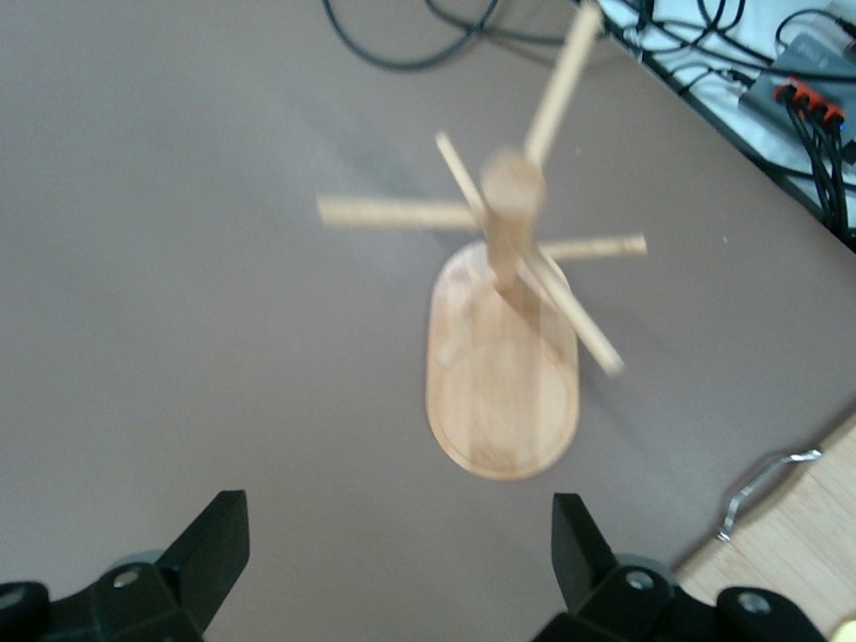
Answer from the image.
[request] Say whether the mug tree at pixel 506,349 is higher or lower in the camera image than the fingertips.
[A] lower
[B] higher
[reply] B
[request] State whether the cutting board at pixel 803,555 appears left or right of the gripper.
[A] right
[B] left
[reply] A
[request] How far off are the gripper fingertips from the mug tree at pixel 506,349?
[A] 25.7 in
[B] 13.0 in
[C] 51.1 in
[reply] B
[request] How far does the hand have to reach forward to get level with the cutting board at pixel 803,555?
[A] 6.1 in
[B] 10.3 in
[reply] B
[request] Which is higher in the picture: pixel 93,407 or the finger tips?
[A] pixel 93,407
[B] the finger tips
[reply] A
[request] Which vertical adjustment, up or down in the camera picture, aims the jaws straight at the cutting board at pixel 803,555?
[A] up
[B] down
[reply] B
